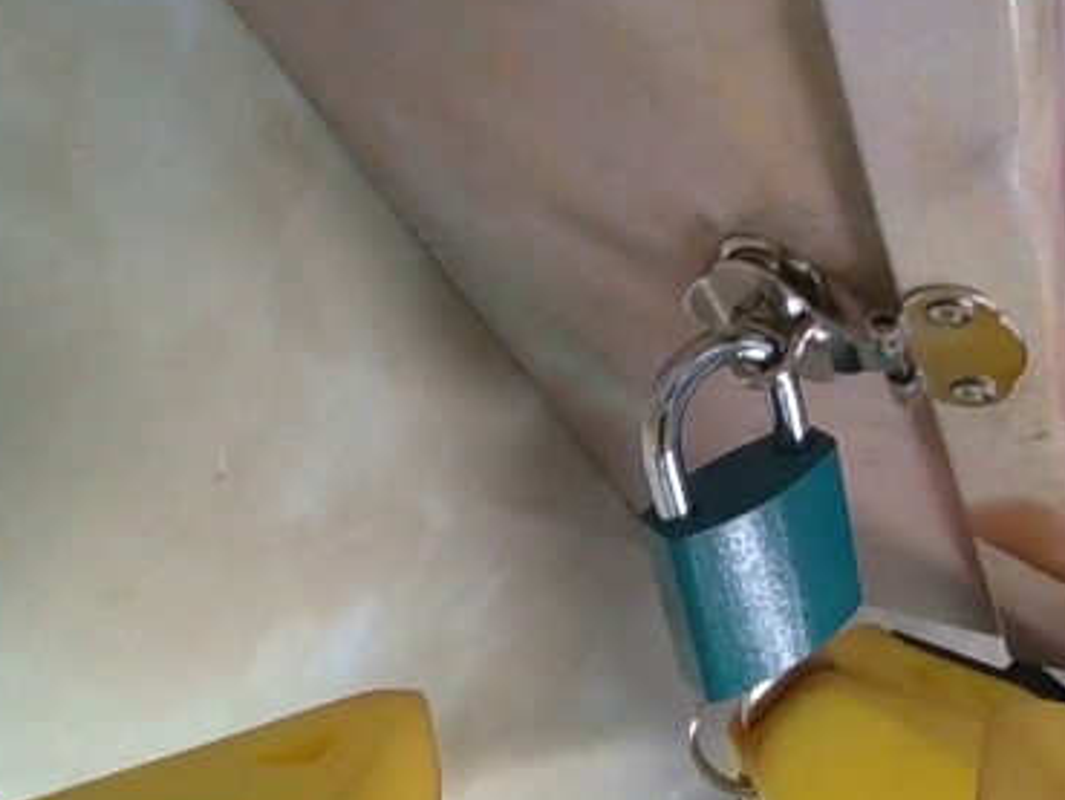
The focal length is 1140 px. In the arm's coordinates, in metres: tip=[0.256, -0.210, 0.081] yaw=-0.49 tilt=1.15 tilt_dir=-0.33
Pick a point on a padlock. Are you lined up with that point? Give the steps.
Padlock: pixel (754, 555)
Going straight down, the gripper lands at: (130, 573)
Gap right in the picture: about 0.034 m
Gap up in the picture: about -0.001 m
Picture right, in the arm's axes = (cos(yaw), sin(yaw)) = (cos(-0.49), sin(-0.49)) = (0.882, -0.471)
Picture up, in the arm's axes = (-sin(yaw), cos(yaw)) = (0.471, 0.882)
Move = gap right * picture right + gap up * picture up = 0.034 * (0.882, -0.471) + (-0.001) * (0.471, 0.882) = (0.030, -0.017) m
New position = tip + move = (0.256, -0.210) + (0.030, -0.017) = (0.286, -0.227) m
Distance to move = sqrt(0.030^2 + (-0.017)^2) = 0.034 m
Lined up (within 0.02 m)? 0.034 >= 0.02, so no
